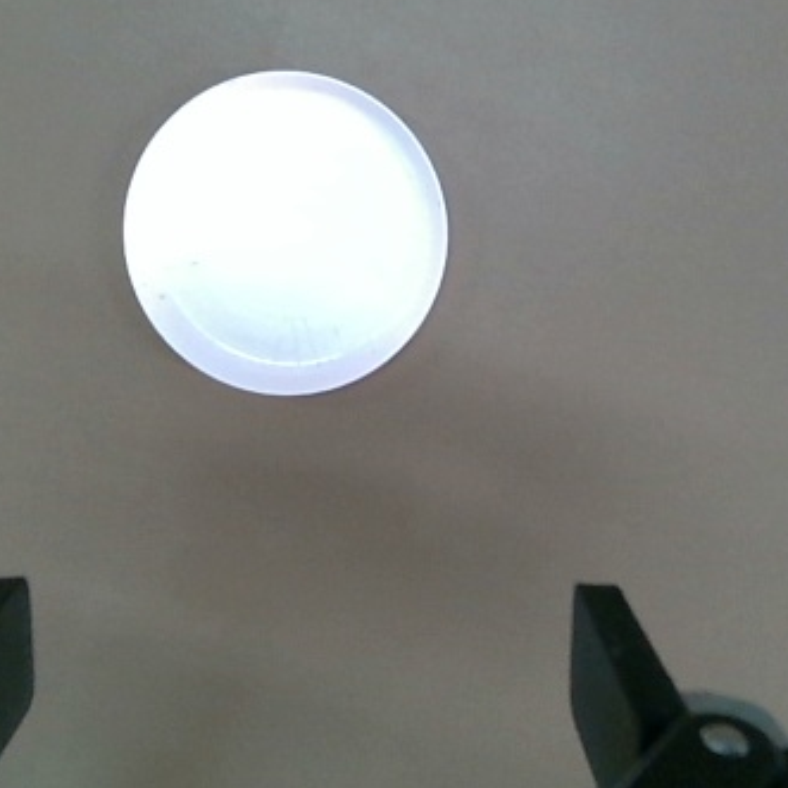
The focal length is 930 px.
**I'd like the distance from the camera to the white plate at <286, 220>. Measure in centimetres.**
That's 54.0cm.

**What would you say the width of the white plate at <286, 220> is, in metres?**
Around 0.186m across.

